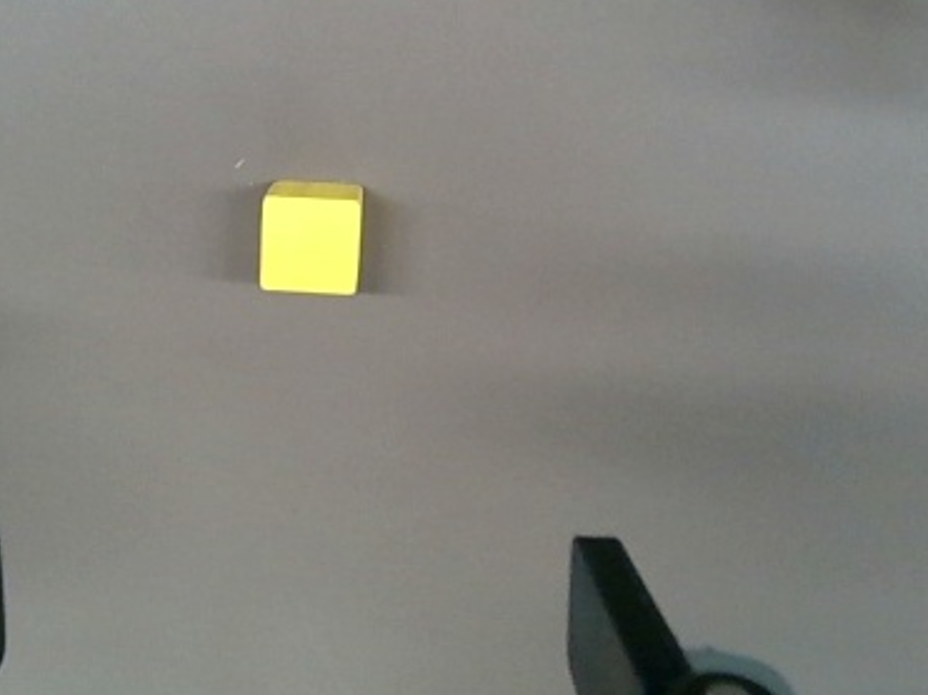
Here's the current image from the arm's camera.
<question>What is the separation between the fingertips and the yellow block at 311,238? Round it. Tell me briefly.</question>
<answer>Measured at the fingertips, my distance to the yellow block at 311,238 is 13 inches.</answer>
